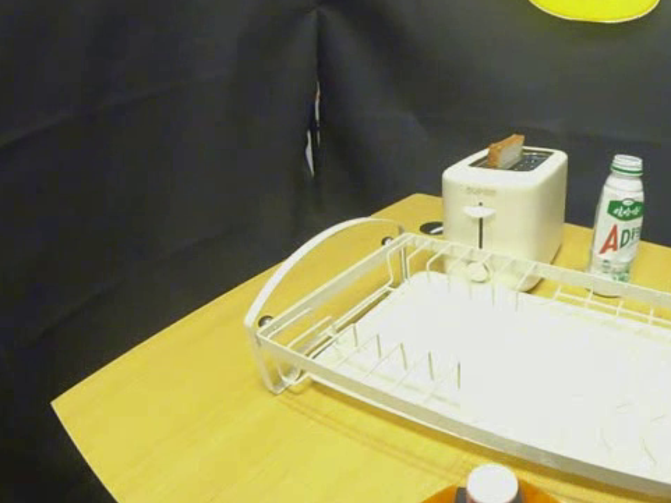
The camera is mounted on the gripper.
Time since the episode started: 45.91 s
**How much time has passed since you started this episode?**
45.91 s have passed since the episode started.

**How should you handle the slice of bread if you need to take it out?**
Grip it gently by its exposed top edge and lift it straight up so that it doesn't get crushed or torn.

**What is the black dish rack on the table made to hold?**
The dish rack is white, not black, and it is made to hold dishes while they dry.

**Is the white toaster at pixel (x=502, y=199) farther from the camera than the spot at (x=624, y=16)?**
nope

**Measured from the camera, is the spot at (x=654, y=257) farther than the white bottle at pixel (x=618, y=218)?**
yep

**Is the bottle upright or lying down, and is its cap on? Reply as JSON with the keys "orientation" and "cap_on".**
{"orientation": "upright", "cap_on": true}

